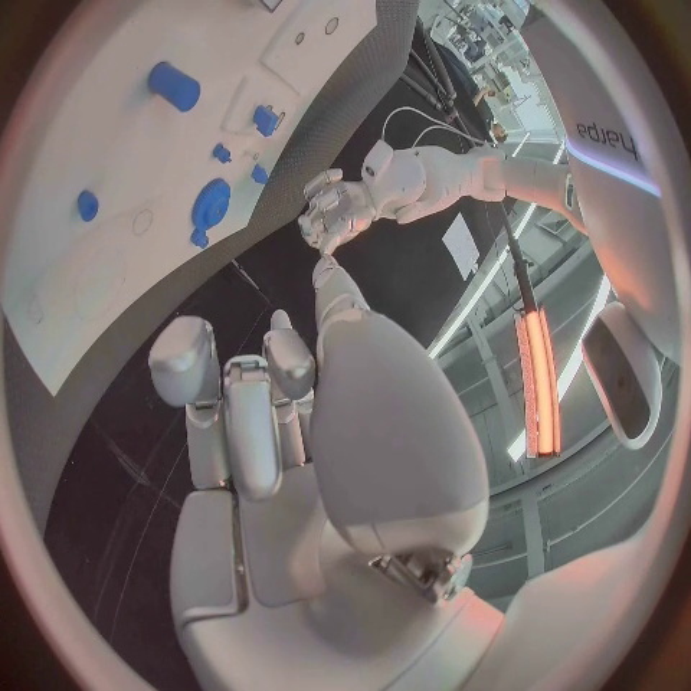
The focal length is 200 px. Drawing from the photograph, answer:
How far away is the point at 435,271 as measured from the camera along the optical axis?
1.107m

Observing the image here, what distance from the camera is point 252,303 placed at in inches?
35.40

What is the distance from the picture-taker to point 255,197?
316mm

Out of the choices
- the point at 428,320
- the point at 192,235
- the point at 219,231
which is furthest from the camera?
the point at 428,320

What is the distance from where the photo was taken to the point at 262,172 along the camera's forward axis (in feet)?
0.800

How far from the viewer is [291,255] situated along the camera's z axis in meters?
0.938

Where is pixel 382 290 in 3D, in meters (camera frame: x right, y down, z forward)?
(0.253, -0.260, 1.110)

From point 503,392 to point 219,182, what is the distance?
2836 millimetres

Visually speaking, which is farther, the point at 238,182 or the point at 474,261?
the point at 474,261

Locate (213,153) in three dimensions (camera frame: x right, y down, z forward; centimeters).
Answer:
(-13.6, -16.7, 14.4)

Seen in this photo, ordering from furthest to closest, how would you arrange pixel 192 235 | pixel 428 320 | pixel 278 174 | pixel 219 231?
1. pixel 428 320
2. pixel 278 174
3. pixel 219 231
4. pixel 192 235

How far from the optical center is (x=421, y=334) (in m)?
1.219

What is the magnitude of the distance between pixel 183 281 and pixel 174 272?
0.041 metres

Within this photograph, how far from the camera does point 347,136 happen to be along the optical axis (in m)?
0.480

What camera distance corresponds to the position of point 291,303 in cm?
99.1

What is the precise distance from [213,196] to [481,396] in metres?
3.216

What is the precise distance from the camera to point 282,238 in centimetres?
91.4

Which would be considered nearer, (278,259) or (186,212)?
(186,212)

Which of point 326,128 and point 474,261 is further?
point 474,261

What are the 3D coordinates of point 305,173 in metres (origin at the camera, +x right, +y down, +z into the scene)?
(-0.093, -0.386, 0.459)

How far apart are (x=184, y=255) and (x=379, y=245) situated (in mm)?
994

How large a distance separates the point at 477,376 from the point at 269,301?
2.924 meters

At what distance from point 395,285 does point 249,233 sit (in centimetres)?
89.2
